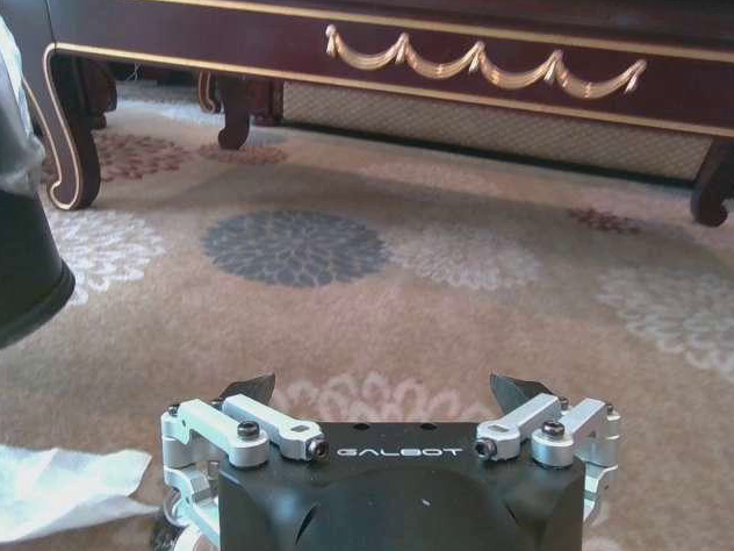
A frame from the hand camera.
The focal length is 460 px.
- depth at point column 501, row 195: 139.6cm.
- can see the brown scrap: NO.
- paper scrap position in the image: column 59, row 488
